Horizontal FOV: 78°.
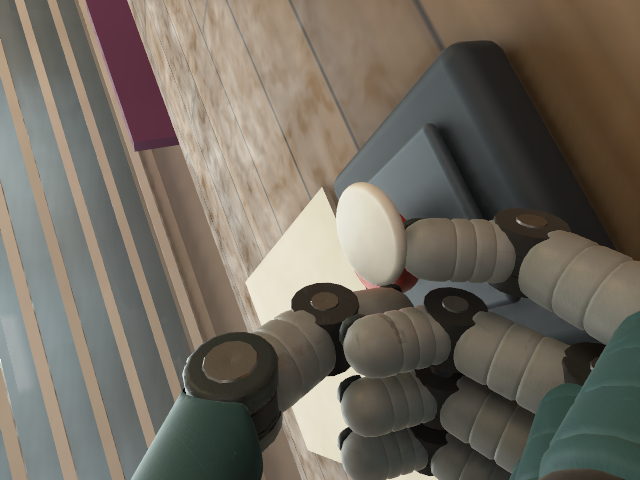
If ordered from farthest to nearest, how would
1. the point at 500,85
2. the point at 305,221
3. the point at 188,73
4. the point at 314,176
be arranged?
the point at 188,73, the point at 305,221, the point at 314,176, the point at 500,85

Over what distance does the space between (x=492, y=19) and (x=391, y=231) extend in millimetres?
105

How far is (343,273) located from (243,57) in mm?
210

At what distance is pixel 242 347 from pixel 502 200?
0.094 meters

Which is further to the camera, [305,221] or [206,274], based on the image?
[206,274]

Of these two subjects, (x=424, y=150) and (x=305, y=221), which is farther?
(x=305, y=221)

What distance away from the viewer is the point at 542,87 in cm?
13.7

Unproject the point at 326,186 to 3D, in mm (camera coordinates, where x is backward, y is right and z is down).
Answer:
(-282, 5, -38)

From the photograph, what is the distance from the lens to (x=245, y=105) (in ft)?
1.222

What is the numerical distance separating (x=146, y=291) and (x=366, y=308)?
1.095 metres

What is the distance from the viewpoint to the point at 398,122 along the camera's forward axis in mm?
163

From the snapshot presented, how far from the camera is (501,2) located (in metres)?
0.142

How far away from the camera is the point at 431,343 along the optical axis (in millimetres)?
97

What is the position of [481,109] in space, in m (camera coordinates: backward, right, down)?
(-0.130, 0.053, -0.042)

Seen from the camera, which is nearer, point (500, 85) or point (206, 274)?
point (500, 85)

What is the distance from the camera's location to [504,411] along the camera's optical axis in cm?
10.1

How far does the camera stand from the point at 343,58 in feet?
0.746

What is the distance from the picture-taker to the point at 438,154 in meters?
0.141

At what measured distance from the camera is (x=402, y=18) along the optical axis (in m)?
0.183

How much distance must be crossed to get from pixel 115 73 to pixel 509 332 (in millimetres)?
1052

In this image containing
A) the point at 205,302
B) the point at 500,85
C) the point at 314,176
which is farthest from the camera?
the point at 205,302

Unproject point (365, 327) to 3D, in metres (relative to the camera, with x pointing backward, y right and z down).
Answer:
(-0.097, 0.011, 0.021)

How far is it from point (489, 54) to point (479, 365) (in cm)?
10.3
